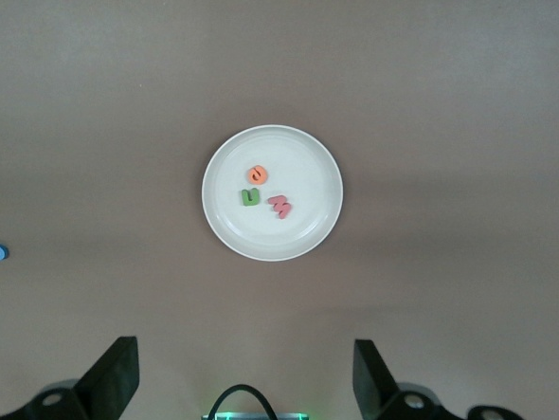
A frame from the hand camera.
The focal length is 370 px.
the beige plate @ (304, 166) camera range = 0.526 m
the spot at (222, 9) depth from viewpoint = 0.468 m
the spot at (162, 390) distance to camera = 0.637 m
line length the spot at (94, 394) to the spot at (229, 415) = 0.634 m
